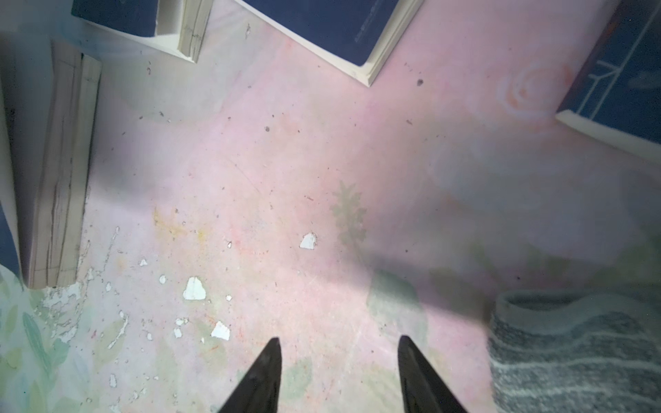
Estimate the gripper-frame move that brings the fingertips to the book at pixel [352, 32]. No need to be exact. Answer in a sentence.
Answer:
You'd move 1 cm to the right, 11 cm up and 9 cm forward.
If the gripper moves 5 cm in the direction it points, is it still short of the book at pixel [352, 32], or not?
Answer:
Yes
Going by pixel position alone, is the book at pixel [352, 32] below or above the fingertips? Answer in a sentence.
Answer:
In the picture, the book at pixel [352, 32] is above the fingertips.
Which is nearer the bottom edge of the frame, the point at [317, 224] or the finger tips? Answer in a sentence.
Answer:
The finger tips are closer to the bottom edge than the point at [317, 224].
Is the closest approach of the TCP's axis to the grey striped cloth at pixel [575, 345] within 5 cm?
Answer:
No
